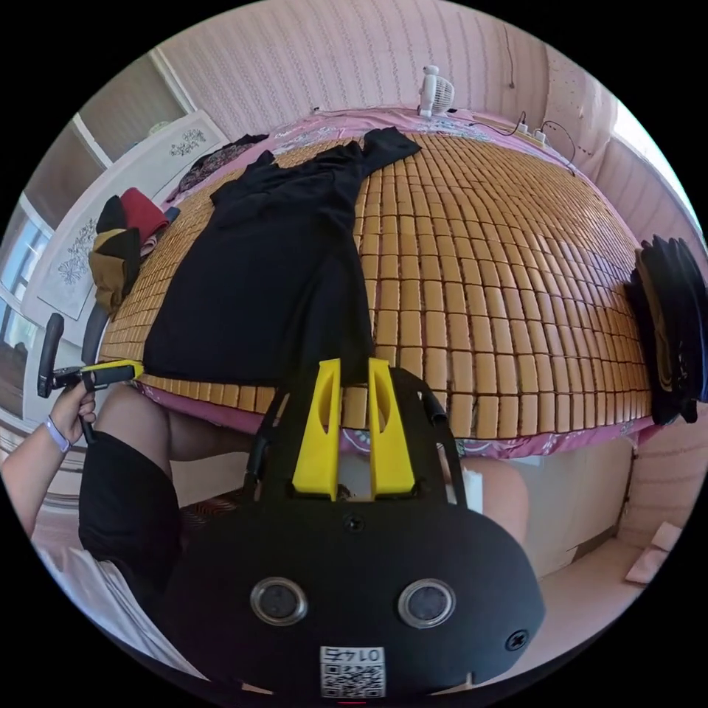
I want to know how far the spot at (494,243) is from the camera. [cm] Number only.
27.0
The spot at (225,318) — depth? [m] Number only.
0.312
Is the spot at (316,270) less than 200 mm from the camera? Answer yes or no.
No
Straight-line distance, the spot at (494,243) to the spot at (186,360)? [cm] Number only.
58.1
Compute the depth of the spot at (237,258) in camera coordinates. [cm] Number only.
35.4
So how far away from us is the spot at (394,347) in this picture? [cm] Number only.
24.9
